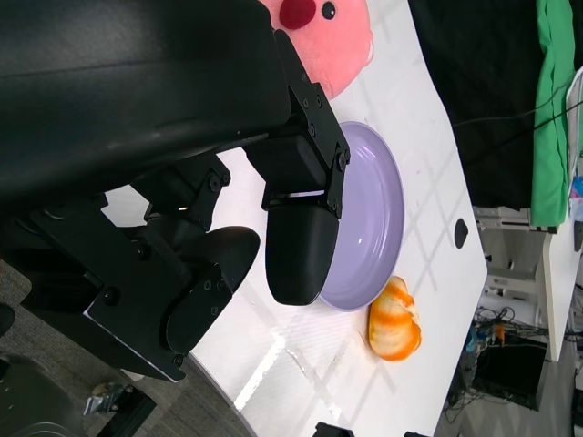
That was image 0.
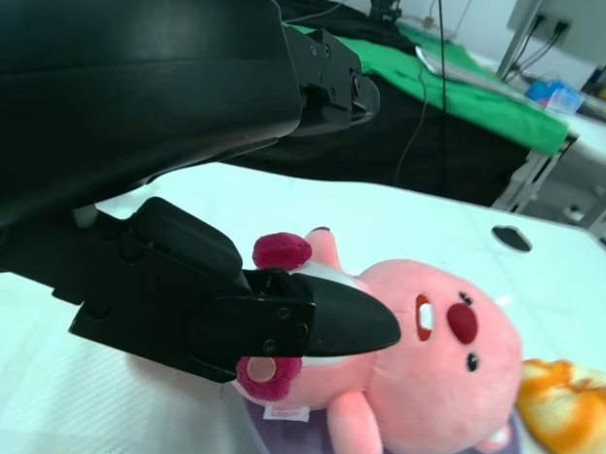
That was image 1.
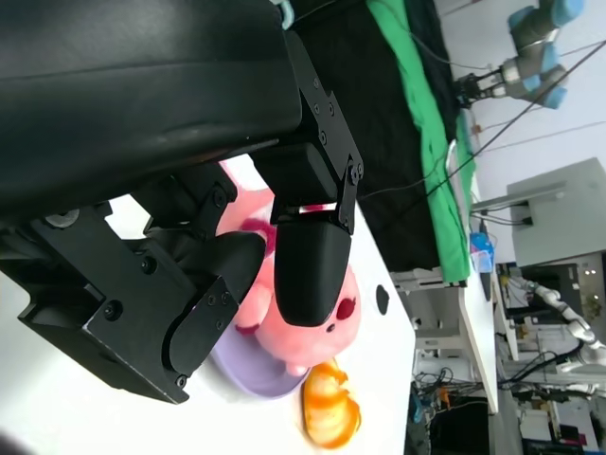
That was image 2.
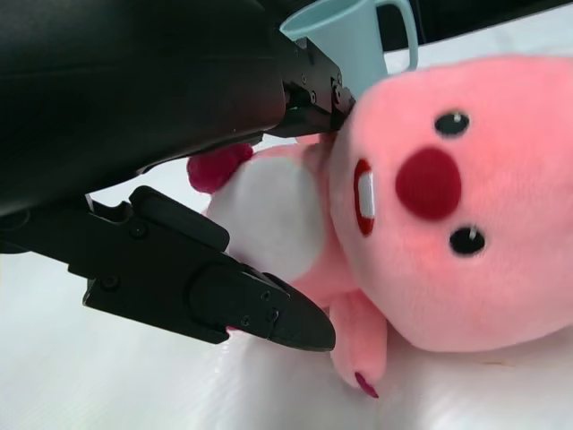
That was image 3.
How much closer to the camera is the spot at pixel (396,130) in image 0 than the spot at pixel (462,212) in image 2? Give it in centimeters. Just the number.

62.9

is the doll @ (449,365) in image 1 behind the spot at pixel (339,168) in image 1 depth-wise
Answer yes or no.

No.

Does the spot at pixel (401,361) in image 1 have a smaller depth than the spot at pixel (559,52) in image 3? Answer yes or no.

Yes.

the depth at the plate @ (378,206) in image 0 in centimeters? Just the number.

44.7

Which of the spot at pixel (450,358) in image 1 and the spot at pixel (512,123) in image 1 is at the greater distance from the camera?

spot at pixel (512,123) in image 1

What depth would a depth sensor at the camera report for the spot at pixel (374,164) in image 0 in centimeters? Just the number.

43.6

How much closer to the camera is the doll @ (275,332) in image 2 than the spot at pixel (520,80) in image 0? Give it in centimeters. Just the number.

42.7

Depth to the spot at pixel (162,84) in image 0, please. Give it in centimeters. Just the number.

6.4

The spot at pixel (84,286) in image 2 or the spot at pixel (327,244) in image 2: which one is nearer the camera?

spot at pixel (84,286) in image 2

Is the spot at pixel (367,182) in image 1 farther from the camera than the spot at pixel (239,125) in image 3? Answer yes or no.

Yes.

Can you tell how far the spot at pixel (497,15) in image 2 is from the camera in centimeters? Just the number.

172.6

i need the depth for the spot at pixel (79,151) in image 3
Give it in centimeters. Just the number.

5.9

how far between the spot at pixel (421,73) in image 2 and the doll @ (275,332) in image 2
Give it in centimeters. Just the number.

84.2

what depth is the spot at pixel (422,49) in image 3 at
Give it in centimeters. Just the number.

37.3

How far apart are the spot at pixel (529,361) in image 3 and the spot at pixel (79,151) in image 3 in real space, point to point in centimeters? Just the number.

16.4

